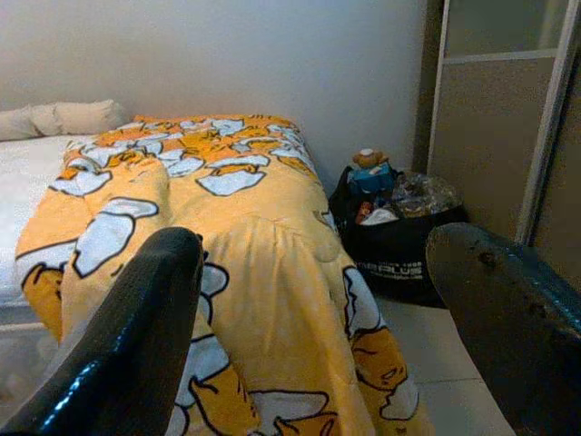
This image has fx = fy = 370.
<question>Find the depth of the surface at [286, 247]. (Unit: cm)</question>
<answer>About 51.1 cm.</answer>
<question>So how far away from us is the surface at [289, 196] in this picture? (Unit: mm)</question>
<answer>614 mm.</answer>
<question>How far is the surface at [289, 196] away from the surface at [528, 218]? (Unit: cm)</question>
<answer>About 77.9 cm.</answer>
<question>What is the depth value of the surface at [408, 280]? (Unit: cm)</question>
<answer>The camera is 124.6 cm from the surface at [408, 280].</answer>
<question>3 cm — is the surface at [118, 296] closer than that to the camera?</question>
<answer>No</answer>
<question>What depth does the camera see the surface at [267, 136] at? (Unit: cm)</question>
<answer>Roughly 110.0 cm from the viewpoint.</answer>
